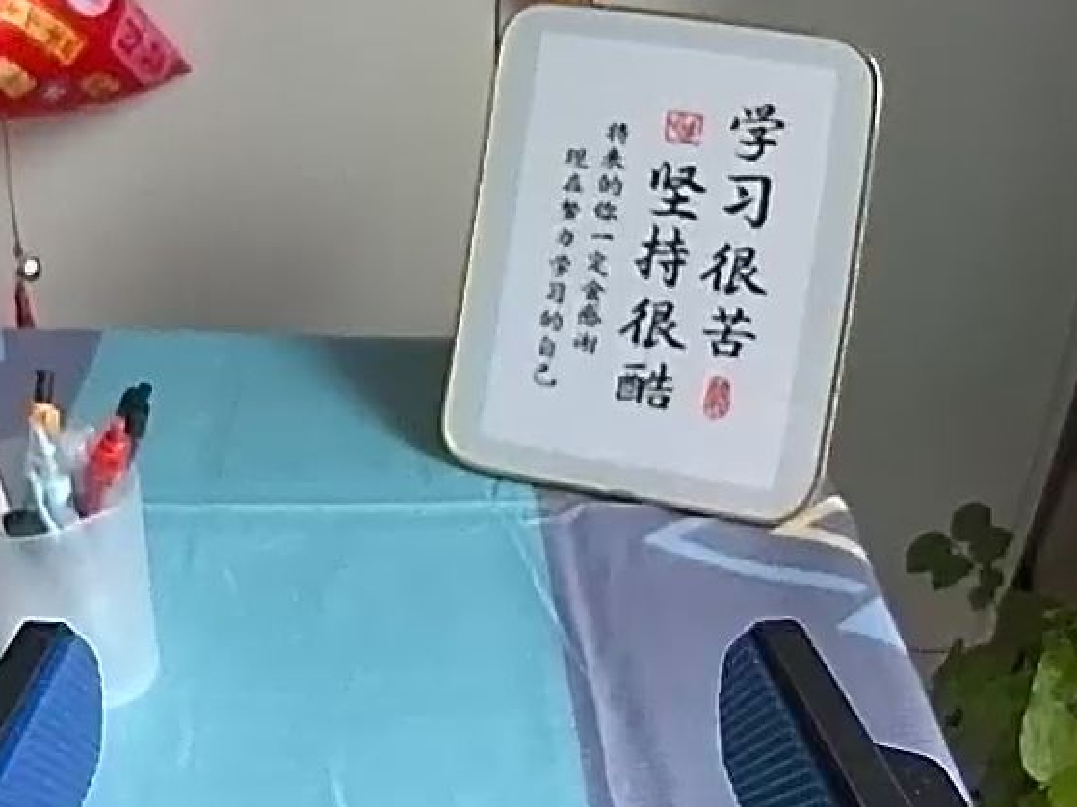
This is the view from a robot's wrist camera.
Input: To reach the cup, does the framed sign need to go left or right, judging by the image?
Output: left
Input: Tell me if the framed sign is up or down from the cup in this photo.
Output: up
Input: Is the width of the framed sign under 9 centimetres? (yes/no)
Output: no
